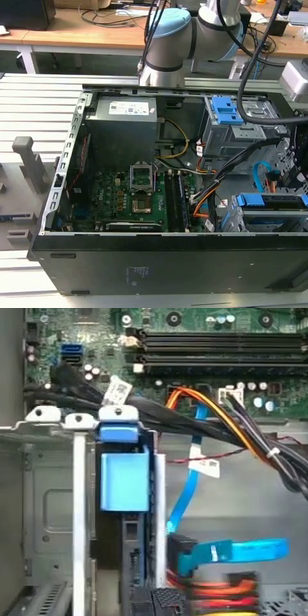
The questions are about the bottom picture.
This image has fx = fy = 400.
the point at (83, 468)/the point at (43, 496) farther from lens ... The point at (43, 496).
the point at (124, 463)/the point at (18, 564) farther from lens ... The point at (18, 564).
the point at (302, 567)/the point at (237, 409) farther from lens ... The point at (302, 567).
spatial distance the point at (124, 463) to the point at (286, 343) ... 0.21 meters.
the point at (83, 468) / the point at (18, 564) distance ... 0.16 meters.
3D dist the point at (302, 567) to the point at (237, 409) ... 0.16 meters.
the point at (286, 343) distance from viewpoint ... 0.32 meters.
